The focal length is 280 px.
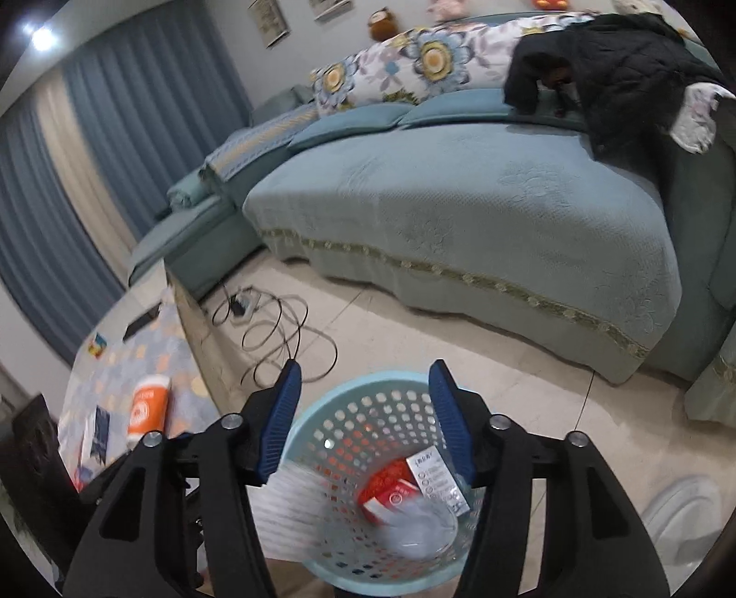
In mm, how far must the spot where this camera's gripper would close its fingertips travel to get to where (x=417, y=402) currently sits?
255

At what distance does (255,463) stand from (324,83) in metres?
1.54

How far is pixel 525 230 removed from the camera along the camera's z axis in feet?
1.38

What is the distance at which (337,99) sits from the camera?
3.598ft

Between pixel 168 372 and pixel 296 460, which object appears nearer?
pixel 296 460

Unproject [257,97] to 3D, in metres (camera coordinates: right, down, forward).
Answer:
(-0.977, -1.776, 1.887)

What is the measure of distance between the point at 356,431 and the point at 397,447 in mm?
100

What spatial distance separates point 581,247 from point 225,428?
0.49 meters

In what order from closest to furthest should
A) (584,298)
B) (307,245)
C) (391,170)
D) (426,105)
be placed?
(584,298) < (391,170) < (426,105) < (307,245)

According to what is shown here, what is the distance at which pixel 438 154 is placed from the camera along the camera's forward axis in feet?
1.92

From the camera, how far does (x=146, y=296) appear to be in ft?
2.52

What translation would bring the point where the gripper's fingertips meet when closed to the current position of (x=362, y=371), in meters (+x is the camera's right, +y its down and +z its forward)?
(-0.017, 0.163, 0.637)

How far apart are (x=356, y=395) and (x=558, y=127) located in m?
0.74

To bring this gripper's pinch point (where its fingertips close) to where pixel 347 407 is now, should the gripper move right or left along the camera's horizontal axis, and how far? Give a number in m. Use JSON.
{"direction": "left", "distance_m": 0.030}

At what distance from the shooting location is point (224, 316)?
1.22m

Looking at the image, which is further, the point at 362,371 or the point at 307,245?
the point at 307,245

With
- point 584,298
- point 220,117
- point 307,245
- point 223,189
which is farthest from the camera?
point 220,117

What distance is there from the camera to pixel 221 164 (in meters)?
1.07

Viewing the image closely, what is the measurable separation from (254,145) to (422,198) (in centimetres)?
104.2

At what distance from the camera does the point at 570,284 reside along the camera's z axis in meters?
0.42

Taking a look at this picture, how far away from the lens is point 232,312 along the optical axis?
3.686ft

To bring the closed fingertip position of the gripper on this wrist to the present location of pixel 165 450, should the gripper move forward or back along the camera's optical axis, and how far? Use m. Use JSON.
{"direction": "back", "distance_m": 0.066}

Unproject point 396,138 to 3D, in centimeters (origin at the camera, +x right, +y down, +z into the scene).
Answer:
(8.5, -48.4, 75.3)

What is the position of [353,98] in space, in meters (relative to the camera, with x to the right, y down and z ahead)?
(-0.065, -0.902, 1.037)

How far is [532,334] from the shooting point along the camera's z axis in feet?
1.92

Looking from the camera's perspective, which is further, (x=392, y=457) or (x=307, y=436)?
(x=392, y=457)

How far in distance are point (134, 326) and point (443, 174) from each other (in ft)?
2.87
